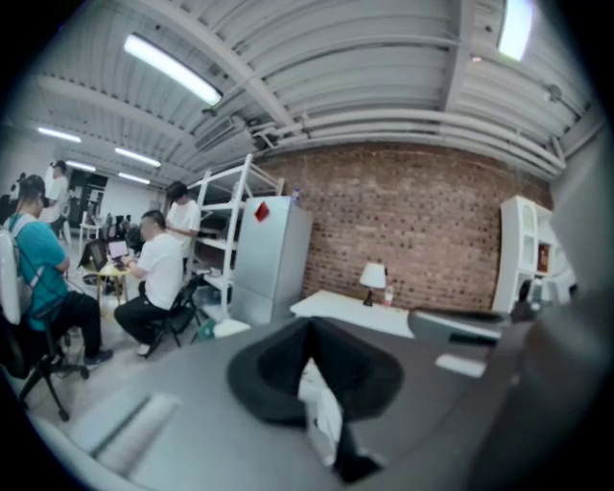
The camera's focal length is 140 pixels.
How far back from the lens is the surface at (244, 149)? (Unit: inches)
About 77.4 inches.
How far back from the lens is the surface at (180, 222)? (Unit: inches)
About 48.9 inches.
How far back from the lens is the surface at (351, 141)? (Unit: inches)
About 59.7 inches.
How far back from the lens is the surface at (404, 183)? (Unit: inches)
About 49.4 inches.
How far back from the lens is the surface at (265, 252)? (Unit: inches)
About 45.0 inches.
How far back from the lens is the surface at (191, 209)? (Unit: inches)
About 50.1 inches.
